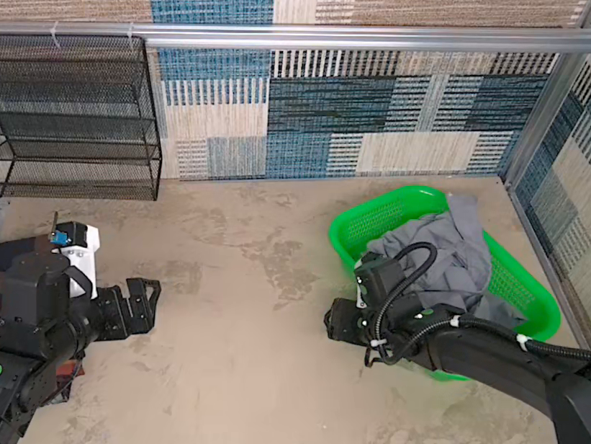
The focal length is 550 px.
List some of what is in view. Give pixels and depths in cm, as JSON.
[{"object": "black wire shelf rack", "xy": [93, 132], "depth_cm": 116.8}]
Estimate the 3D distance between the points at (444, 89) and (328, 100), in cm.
23.4
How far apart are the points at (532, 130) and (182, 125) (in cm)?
73.8
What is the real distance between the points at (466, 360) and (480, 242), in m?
0.427
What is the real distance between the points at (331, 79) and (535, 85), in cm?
41.5
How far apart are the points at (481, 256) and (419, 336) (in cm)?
40.1
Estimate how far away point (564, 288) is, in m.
1.100
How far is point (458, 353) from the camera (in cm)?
62.3
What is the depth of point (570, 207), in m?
1.073
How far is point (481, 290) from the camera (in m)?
0.982
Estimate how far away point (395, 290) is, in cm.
73.2
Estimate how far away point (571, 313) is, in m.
1.066
